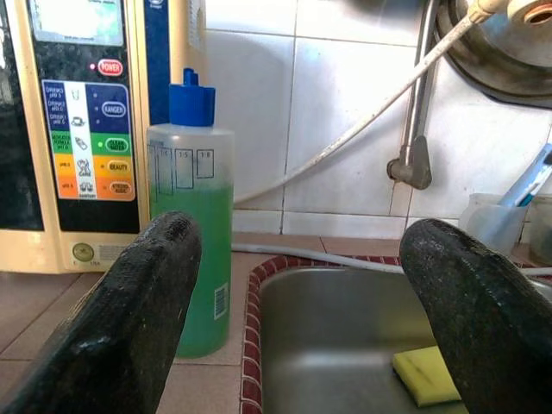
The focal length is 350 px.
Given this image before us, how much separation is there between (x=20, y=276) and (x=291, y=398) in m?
0.330

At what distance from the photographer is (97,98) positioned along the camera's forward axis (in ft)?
0.924

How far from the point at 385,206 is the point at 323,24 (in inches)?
10.50

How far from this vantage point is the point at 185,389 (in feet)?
0.786

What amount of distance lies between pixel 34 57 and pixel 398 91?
0.353 metres

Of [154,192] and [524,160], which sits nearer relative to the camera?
[154,192]

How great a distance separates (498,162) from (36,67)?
0.571 metres

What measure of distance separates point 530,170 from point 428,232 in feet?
1.535

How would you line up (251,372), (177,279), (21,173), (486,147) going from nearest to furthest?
1. (177,279)
2. (251,372)
3. (21,173)
4. (486,147)

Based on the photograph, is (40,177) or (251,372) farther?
(40,177)

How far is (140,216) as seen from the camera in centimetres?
31.4

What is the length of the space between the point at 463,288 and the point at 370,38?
0.456 meters

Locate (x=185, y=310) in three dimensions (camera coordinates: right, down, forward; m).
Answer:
(-0.024, 0.028, 0.090)

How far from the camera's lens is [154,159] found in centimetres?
22.8

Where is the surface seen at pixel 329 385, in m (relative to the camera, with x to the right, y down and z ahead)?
(0.066, 0.235, 0.449)

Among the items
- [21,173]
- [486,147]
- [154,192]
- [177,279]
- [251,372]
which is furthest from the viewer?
[486,147]

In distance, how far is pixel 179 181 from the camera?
226mm

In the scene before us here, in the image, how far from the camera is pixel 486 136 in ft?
1.649

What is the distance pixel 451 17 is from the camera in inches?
16.75

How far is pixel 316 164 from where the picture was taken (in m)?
0.494

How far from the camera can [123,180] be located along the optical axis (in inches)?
11.91

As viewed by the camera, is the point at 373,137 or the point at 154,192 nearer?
the point at 154,192

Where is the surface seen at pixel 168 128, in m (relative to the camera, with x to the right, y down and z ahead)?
(-0.071, -0.050, 0.228)
